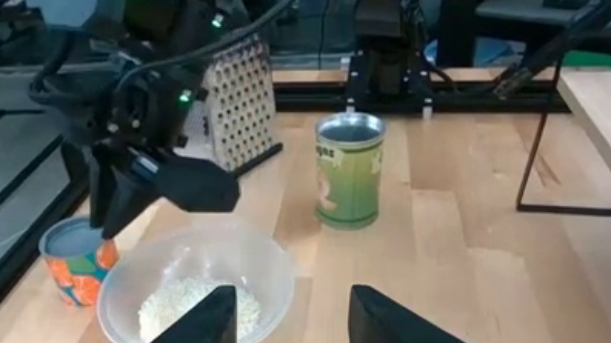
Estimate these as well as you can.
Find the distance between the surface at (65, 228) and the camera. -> Depth: 43.9 cm.
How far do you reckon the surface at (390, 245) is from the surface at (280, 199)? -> About 14.0 cm.
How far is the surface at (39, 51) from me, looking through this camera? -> Close to 354.3 cm.
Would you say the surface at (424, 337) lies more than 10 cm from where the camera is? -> No.
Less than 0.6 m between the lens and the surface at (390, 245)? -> Yes.
